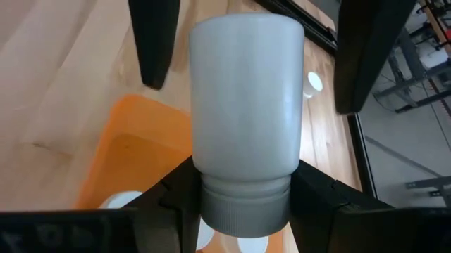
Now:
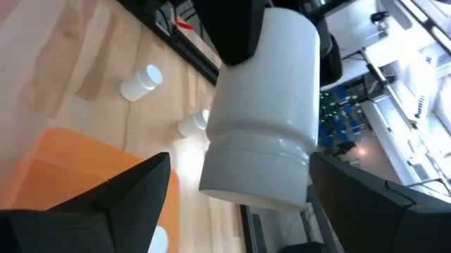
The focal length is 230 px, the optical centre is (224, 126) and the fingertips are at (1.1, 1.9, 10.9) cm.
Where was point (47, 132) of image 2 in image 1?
[124, 98]
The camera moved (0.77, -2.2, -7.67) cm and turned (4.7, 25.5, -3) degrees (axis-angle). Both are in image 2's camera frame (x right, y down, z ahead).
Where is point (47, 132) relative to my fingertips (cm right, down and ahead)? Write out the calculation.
Same point in image 1: (124, 98)
Lens distortion: small
Corrected for the turn = (124, 98) rotated by (-4.7, -25.5, 3) degrees = (-36, 100)
Parallax in x = -36 - 47 = -83 px
Pixels from centre = -36 - 224 = -260 px
Depth = (focal length × move right - pixels from centre × move ahead) / parallax = (230 × 0.77 - (-260) × (-7.67)) / (-83) = (177.1 - 1994.2) / (-83) = -1817.1 / (-83) = 21.9 cm
Right of the camera ≈ -17.1 cm
Down from the camera ≈ 0.6 cm
From the fingertips = (right, down, depth) - fingertips = (-17.1, 0.6, 21.9) - (1.1, 1.9, 10.9) = (-18.2, -1.3, 11.0) cm
Would the fingertips close on that exact spot? no
